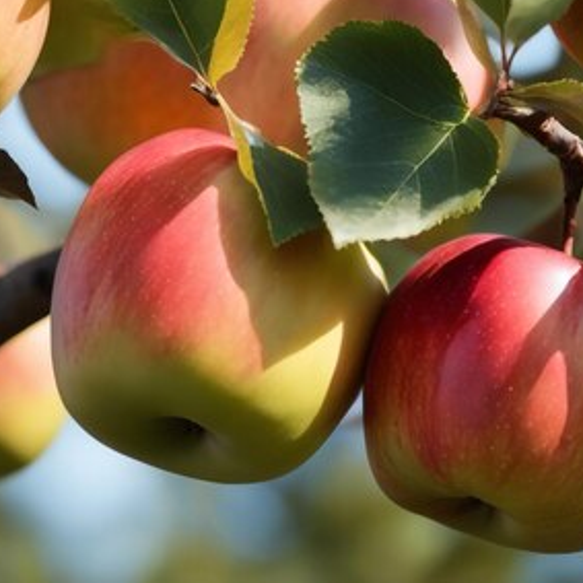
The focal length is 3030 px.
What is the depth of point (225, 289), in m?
0.626
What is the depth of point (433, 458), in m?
0.640
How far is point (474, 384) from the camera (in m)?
0.636
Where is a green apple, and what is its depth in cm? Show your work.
Location: (207, 320)
Edge pixels: (104, 172), (301, 460)
Size in the image = sqrt((301 - 104)**2 + (460 - 172)**2) = 349 px
Actual size ~ 7.3 cm
Distance = focal length * actual size / size in the image = 3030 * 7.3 / 349 = 63.4 cm
